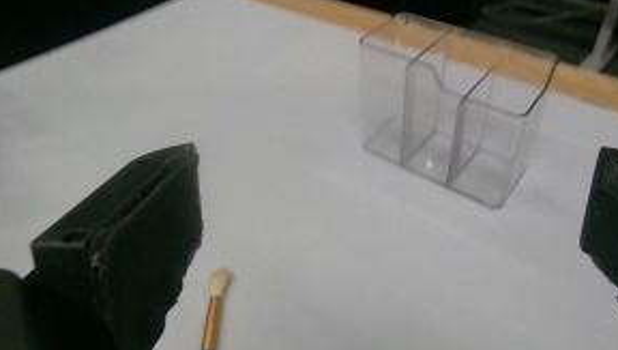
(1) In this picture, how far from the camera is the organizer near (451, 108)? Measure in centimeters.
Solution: 30.9
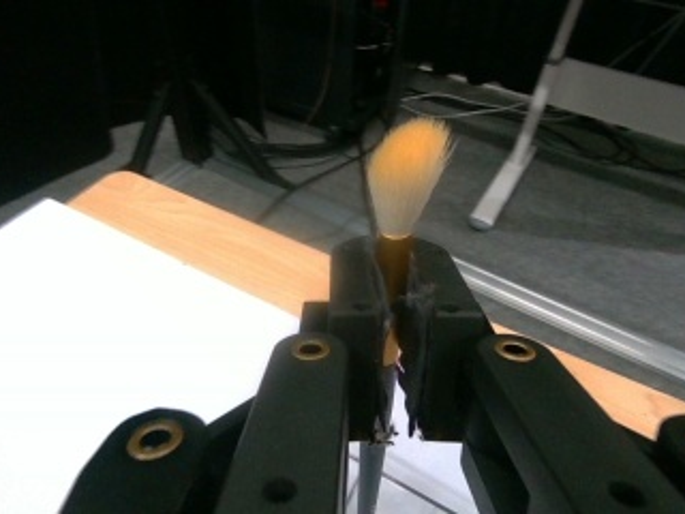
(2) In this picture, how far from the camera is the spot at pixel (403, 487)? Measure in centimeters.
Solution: 32.8
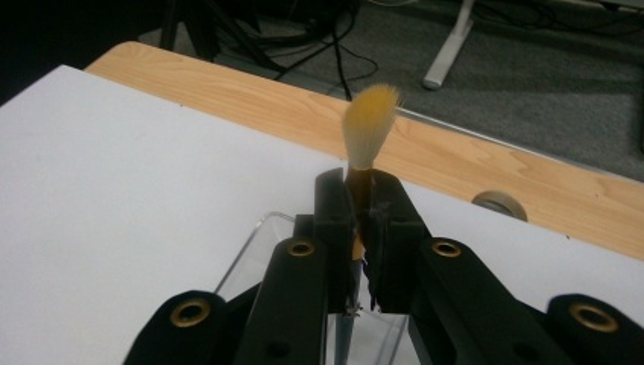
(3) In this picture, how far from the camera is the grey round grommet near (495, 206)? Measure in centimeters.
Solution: 30.7
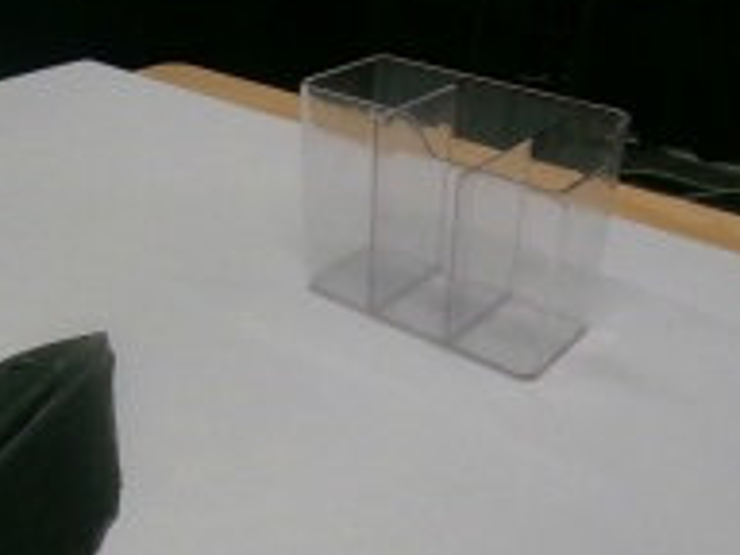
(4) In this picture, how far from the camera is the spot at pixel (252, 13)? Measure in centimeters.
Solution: 165.5
